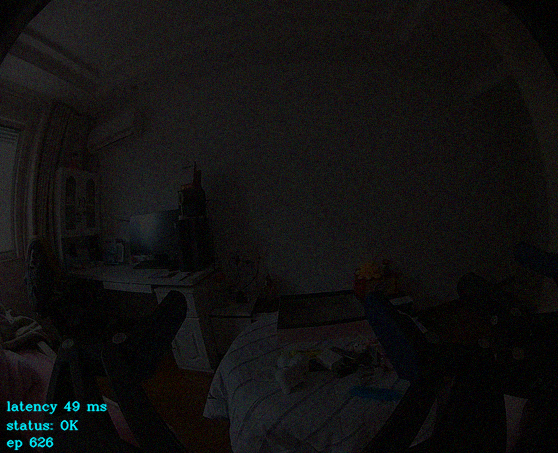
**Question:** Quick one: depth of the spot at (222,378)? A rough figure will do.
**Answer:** 0.4 m

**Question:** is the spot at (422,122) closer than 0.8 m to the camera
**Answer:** nope

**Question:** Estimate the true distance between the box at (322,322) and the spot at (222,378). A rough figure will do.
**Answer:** 0.3 m

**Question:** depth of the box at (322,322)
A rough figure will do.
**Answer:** 0.5 m

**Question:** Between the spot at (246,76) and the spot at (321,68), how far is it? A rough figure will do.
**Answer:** 0.7 m

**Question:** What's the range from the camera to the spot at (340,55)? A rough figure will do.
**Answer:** 1.5 m

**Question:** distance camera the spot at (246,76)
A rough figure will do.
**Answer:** 1.7 m

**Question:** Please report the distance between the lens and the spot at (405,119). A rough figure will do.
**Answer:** 1.6 m

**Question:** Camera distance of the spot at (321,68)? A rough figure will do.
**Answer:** 1.6 m

